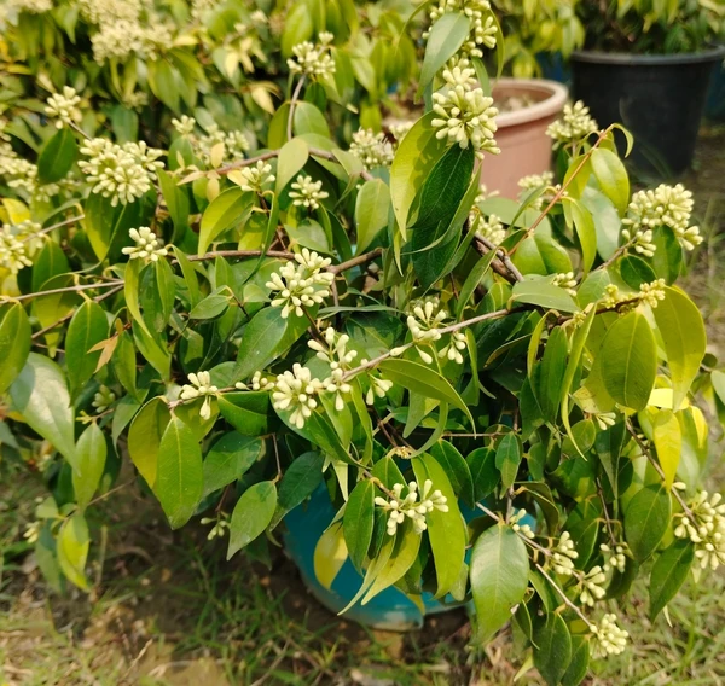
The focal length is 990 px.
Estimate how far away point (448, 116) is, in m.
0.925
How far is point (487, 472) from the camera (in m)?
1.062
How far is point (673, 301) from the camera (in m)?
0.912
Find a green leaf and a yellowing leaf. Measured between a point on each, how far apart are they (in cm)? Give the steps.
Green leaf: at (441, 213), depth ~ 95.9 cm
Yellowing leaf: at (667, 443), depth ~ 103.4 cm
Difference across the image ~ 33.4 cm
Depth difference = 103.4 - 95.9 = 7.5 cm
Distance = sqrt(difference across the image**2 + depth difference**2) = sqrt(33.4**2 + 7.5**2) = 34.2 cm
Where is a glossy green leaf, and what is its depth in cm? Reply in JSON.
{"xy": [442, 525], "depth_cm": 99.7}
